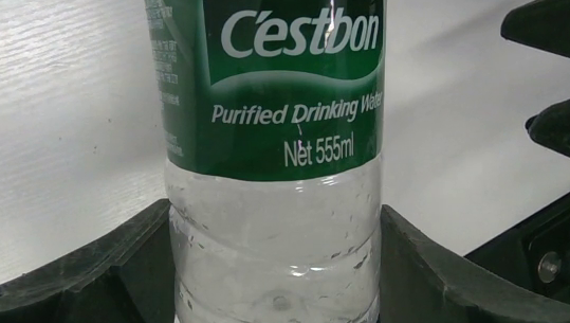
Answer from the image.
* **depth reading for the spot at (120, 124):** 27.1 centimetres
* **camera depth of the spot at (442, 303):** 7.7 centimetres
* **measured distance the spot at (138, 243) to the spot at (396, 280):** 6.3 centimetres
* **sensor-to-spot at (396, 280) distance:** 11.4 centimetres
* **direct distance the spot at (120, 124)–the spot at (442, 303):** 23.4 centimetres
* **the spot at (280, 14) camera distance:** 8.8 centimetres
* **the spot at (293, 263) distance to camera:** 10.5 centimetres
